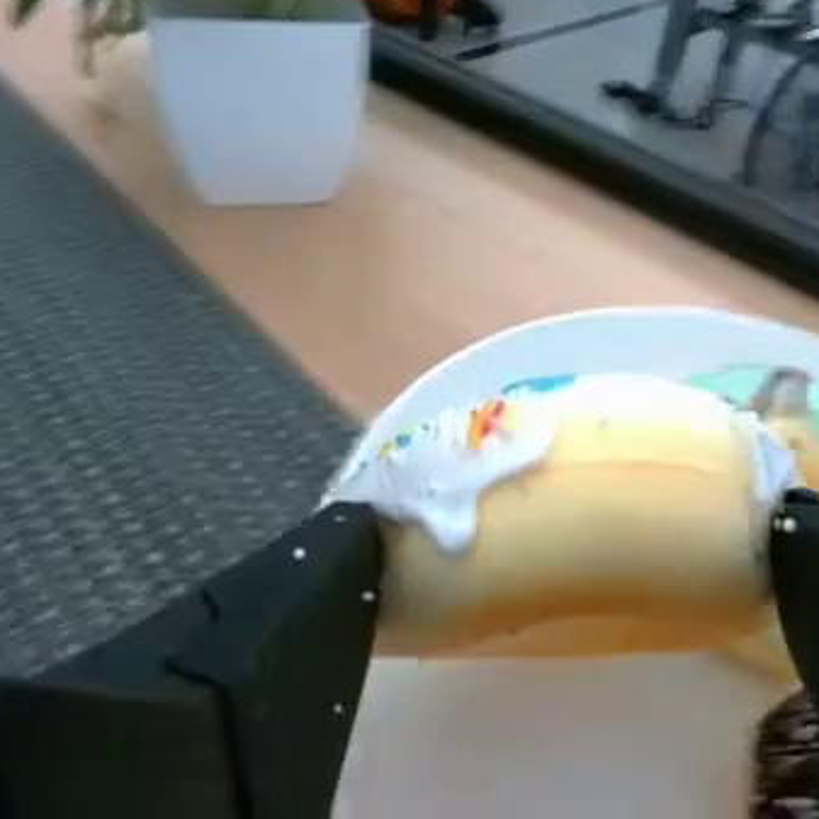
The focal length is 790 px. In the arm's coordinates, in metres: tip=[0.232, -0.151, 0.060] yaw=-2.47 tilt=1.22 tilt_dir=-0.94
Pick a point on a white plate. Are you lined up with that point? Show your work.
White plate: at (492, 737)
Going straight down, the gripper lands at: (575, 520)
Error right in the image ≈ -0.006 m
Error up in the image ≈ -0.001 m
Image right, in the arm's axes = (cos(yaw), sin(yaw)) = (cos(-2.47), sin(-2.47)) = (-0.783, -0.622)
Image up, in the arm's axes = (-sin(yaw), cos(yaw)) = (0.622, -0.783)
Move = error right × image right + error up × image up = -0.006 × (-0.783, -0.622) + (-0.001) × (0.622, -0.783) = (0.004, 0.005) m
New position = tip + move = (0.232, -0.151) + (0.004, 0.005) = (0.236, -0.146) m
Length of the move = √(0.004² + 0.005²) = 0.006 m
Lined up (within 0.02 m)? 0.006 < 0.02, so yes
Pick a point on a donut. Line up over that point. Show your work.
Donut: at (574, 499)
Going straight down, the gripper lands at: (575, 520)
Error right in the image ≈ -0.003 m
Error up in the image ≈ -0.009 m, after correcting for the viewing angle (in raw pixels, the point is above the landing spot)
Image right, in the arm's axes = (cos(yaw), sin(yaw)) = (cos(-2.47), sin(-2.47)) = (-0.783, -0.622)
Image up, in the arm's axes = (-sin(yaw), cos(yaw)) = (0.622, -0.783)
Move = error right × image right + error up × image up = -0.003 × (-0.783, -0.622) + (-0.009) × (0.622, -0.783) = (-0.003, 0.009) m
New position = tip + move = (0.232, -0.151) + (-0.003, 0.009) = (0.229, -0.142) m
Length of the move = √((-0.003)² + 0.009²) = 0.009 m
Lined up to begin with (within 0.02 m)? 0.009 < 0.02, so yes
